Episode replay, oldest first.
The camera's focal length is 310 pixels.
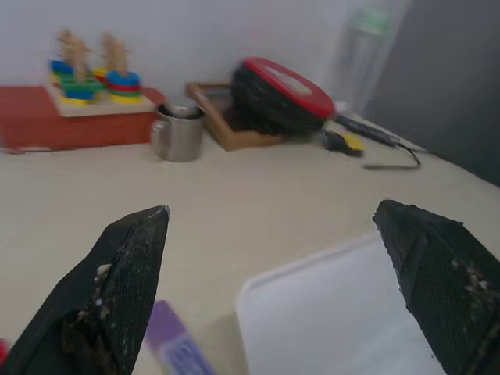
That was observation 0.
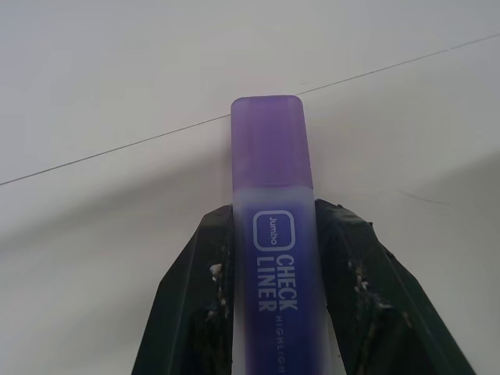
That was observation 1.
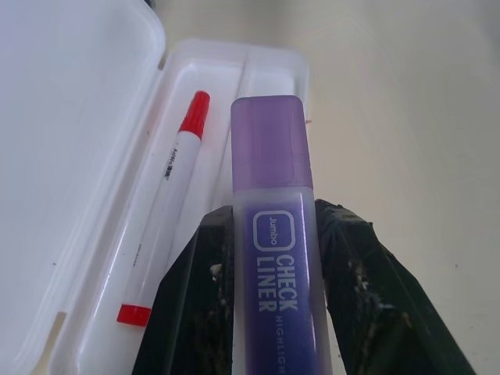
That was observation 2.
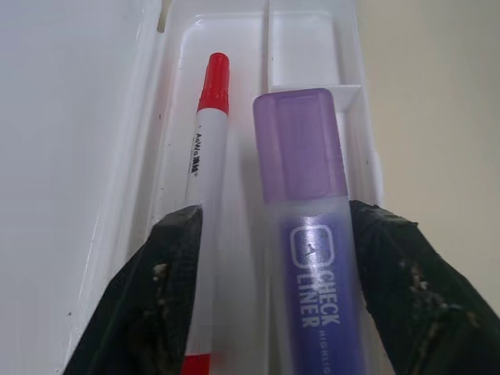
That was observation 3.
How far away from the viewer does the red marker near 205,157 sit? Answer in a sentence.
That's 118 millimetres.
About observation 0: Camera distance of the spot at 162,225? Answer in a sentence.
That's 97 millimetres.
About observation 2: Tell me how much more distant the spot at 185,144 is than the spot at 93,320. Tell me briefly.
Something like 33 millimetres.
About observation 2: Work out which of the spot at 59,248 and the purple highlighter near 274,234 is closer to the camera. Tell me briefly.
the purple highlighter near 274,234
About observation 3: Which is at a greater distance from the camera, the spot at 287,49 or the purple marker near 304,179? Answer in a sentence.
I'd go with the spot at 287,49.
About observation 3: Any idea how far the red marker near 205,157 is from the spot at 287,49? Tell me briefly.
78 millimetres or so.
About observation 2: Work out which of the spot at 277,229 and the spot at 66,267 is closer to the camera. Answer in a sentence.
I'd say the spot at 277,229.
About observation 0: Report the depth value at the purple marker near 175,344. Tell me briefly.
225 millimetres or so.
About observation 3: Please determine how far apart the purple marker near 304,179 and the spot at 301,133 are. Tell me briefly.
About 14 millimetres apart.
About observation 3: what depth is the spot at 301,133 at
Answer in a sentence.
Its depth is about 93 millimetres.
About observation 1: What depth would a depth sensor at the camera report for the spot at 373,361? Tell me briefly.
Looks like 62 millimetres.
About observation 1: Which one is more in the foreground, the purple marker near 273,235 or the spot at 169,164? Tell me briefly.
Closer: the purple marker near 273,235
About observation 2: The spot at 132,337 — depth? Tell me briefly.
Estimated at 145 millimetres.
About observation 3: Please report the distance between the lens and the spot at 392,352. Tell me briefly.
Maybe 73 millimetres.
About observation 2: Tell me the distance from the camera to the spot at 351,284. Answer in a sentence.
The depth is 68 millimetres.
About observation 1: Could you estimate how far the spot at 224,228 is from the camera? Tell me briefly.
78 millimetres from the camera.
